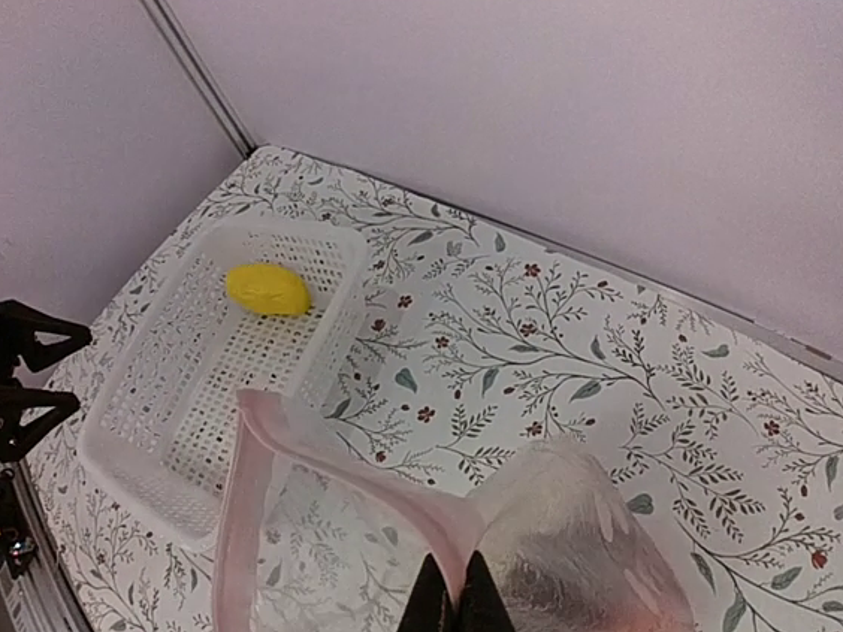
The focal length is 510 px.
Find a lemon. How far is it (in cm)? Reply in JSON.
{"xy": [268, 289], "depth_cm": 56.2}
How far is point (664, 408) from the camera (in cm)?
42.7
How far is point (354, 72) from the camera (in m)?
0.552
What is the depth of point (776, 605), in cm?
30.3
